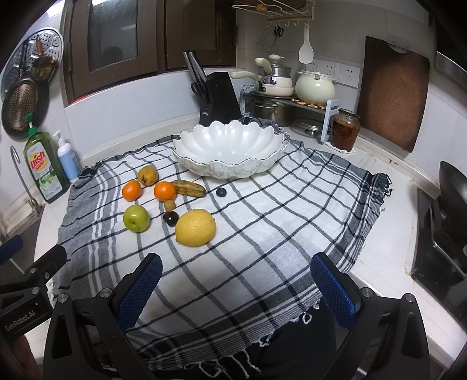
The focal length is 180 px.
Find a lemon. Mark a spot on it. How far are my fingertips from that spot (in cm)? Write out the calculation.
Where the fingertips would meet: at (237, 250), depth ≈ 12.9 cm
Lemon: at (195, 229), depth ≈ 24.6 cm
Ahead = object depth − fingertip depth = 24.6 − 12.9 = 11.7 cm
Right of the fingertips ≈ -5.8 cm
Down from the fingertips ≈ 0.3 cm
Straight-line distance = √(ahead² + right² + down²) = √(11.7² + (-5.8)² + 0.3²) = 13.1 cm
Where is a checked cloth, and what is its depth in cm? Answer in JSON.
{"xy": [221, 294], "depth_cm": 21.5}
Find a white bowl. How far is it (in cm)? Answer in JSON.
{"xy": [219, 150], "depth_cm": 50.6}
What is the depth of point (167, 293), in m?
0.209
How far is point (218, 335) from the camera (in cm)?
18.0
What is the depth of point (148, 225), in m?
0.300
